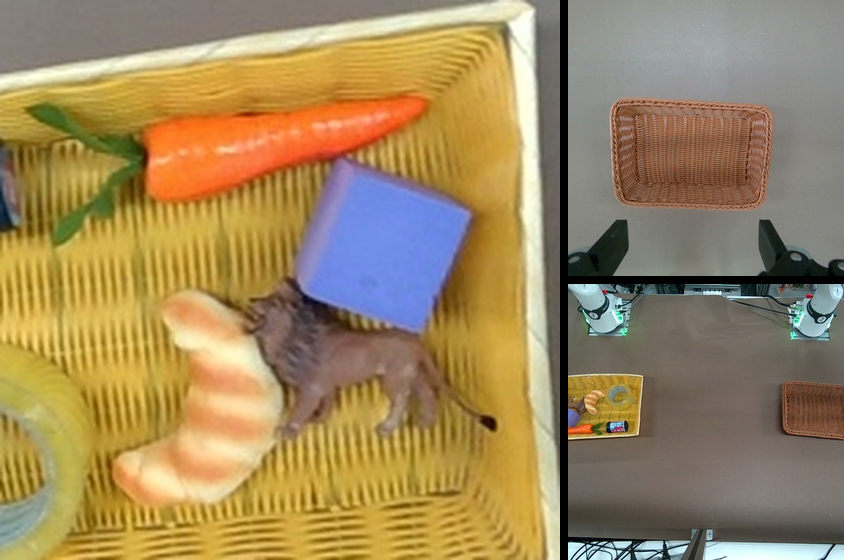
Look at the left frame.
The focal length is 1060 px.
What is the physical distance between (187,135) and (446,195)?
0.414 ft

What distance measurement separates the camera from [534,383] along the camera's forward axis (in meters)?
0.51

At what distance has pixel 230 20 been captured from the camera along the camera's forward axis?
20.91 inches

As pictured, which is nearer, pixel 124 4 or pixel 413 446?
pixel 124 4

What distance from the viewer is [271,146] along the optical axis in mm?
516

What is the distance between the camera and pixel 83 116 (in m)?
0.51

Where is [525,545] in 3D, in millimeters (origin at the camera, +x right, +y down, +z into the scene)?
(118, 128, 531)

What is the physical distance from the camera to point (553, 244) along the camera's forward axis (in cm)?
55.7

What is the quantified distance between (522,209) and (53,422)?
24.9cm

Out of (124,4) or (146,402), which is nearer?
(124,4)

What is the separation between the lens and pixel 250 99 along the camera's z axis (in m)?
0.51

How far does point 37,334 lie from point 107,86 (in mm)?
154

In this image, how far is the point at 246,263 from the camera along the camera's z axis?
0.56 meters

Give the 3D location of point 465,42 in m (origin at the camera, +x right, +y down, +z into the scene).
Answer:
(0.084, -0.109, 0.488)

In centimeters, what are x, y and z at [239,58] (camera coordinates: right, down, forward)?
(-1.9, -10.0, 47.2)

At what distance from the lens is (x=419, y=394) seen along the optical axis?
1.808ft

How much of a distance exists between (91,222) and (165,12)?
4.53 inches

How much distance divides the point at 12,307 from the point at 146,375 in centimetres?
8.0

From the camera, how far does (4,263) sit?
0.55 meters

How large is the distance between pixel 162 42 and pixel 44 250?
12.5cm
